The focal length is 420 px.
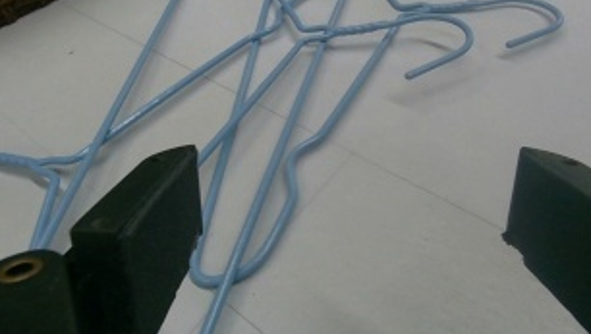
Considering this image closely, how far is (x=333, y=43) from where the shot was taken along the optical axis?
26.9 centimetres

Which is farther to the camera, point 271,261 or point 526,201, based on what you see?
point 271,261

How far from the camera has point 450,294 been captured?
0.523ft

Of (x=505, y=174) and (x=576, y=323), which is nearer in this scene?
(x=576, y=323)

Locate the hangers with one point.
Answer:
[294, 45]

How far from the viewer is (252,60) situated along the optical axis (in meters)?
0.263

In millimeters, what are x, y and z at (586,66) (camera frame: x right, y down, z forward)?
(168, -58, 230)

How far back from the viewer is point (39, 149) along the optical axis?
0.768ft

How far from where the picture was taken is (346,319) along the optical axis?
158 mm

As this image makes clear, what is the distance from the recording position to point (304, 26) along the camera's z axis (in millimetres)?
285

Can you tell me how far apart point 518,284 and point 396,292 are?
0.047 m

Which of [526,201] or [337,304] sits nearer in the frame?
[526,201]

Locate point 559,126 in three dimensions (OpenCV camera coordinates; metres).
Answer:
(0.134, -0.021, 0.205)

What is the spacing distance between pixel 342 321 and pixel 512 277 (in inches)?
2.69

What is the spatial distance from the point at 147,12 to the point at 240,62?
0.335 feet

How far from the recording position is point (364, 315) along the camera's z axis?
158 millimetres

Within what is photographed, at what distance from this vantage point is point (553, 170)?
8.1 centimetres

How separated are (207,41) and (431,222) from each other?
0.627 ft
